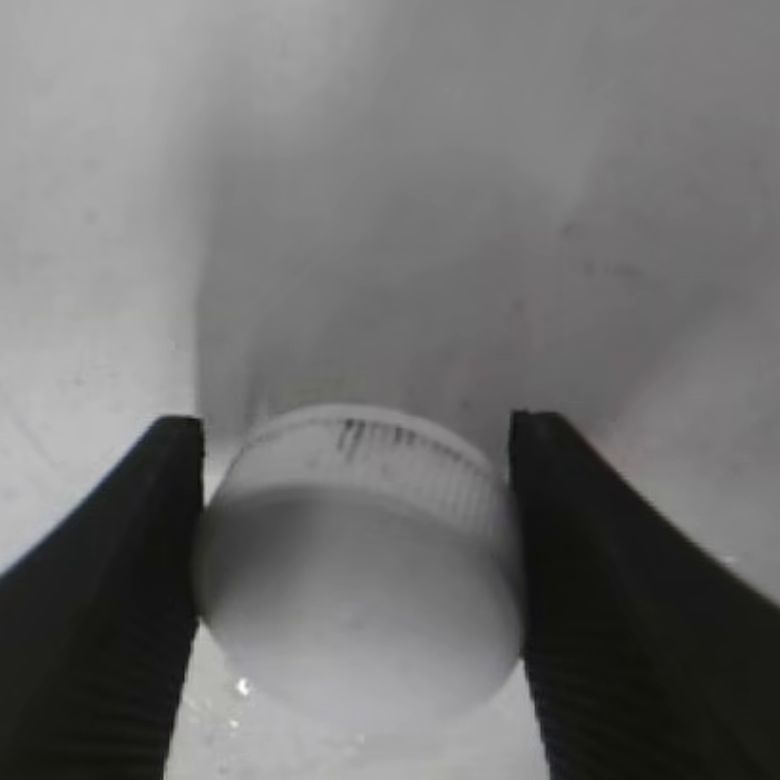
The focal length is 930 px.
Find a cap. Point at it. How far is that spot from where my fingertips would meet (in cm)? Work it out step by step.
Where the fingertips would meet: pixel (361, 484), depth: about 12.1 cm
Cap: pixel (360, 598), depth: about 10.3 cm
Forward = object depth - fingertip depth = 10.3 - 12.1 = -1.8 cm
Right of the fingertips: about 0.0 cm
Down from the fingertips: about 0.9 cm
Total distance = sqrt(forward^2 + right^2 + down^2) = sqrt((-1.8)^2 + 0.0^2 + 0.9^2) = 2.0 cm
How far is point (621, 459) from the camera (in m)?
0.125
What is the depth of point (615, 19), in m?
0.102
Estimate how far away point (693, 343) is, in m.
0.117
